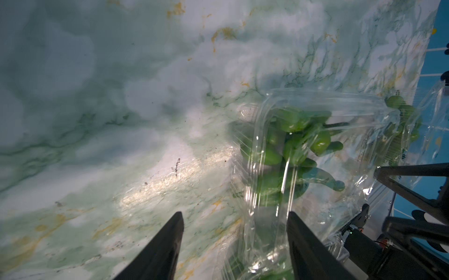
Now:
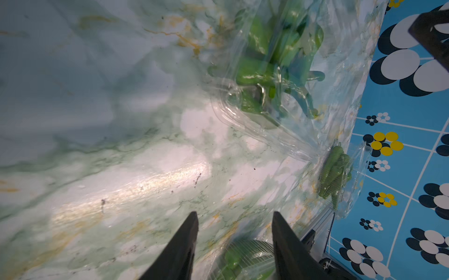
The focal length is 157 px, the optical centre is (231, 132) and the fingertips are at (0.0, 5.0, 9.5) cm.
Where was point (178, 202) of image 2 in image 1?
[158, 193]
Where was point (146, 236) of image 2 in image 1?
[130, 231]
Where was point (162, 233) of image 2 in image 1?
[150, 227]
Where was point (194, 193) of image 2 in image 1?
[178, 181]
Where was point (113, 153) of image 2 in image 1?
[45, 151]
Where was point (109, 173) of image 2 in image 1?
[50, 173]
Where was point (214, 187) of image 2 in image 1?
[204, 172]
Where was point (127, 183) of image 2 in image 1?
[81, 181]
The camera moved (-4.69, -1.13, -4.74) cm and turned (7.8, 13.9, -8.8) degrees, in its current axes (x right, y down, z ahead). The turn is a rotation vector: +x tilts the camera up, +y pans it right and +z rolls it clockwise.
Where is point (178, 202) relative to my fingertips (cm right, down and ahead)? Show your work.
Match in image 1: (158, 193)
Lens distortion: small
With the camera's turn undone = (158, 193) rotated by (-7.8, -13.9, 8.8) degrees = (84, 214)
Shift in x = 84 - 178 = -94 px
Pixels from centre = 84 - 231 = -147 px
Depth = (focal length * move right - pixels from centre * move ahead) / shift = (157 * (-4.69) - (-147) * (-4.74)) / (-94) = (-736.33 - 696.78) / (-94) = -1433.11 / (-94) = 15.2 cm
Right of the camera ≈ -5.1 cm
Down from the camera ≈ 6.4 cm
From the fingertips = (right, down, depth) - fingertips = (-5.1, 6.4, 15.2) - (0.0, 5.0, 9.5) = (-5.1, 1.4, 5.7) cm
Is that point where the fingertips would close? no
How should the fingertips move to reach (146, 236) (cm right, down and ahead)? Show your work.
Match in image 1: (130, 231)
Lens distortion: small
With the camera's turn undone = (130, 231) rotated by (-7.8, -13.9, 8.8) degrees = (23, 269)
Shift in x = 23 - 146 = -123 px
Pixels from centre = 23 - 231 = -208 px
Depth = (focal length * move right - pixels from centre * move ahead) / shift = (157 * (-4.69) - (-208) * (-4.74)) / (-123) = (-736.33 - 985.92) / (-123) = -1722.25 / (-123) = 14.0 cm
Right of the camera ≈ -7.6 cm
Down from the camera ≈ 8.7 cm
From the fingertips = (right, down, depth) - fingertips = (-7.6, 8.7, 14.0) - (0.0, 5.0, 9.5) = (-7.6, 3.7, 4.5) cm
Is that point where the fingertips would close? no
